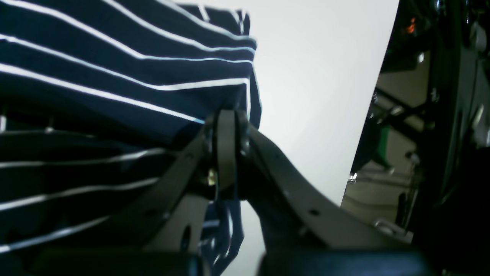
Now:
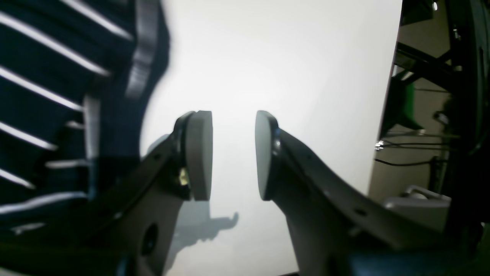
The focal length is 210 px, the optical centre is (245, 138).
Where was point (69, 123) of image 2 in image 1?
moved
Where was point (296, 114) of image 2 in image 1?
hidden
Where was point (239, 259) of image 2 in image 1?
out of view
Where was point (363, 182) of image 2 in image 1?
hidden
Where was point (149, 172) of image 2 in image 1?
on the gripper
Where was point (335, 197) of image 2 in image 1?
on the gripper
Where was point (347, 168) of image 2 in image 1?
hidden
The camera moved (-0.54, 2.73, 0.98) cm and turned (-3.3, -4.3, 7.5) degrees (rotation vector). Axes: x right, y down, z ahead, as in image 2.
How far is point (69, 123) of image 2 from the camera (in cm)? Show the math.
Match in image 1: it moved, so can't triangulate
Depth ~ 14.5 cm
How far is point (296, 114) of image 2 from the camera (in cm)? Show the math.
Match in image 1: hidden, so can't triangulate
Depth ~ 24.5 cm
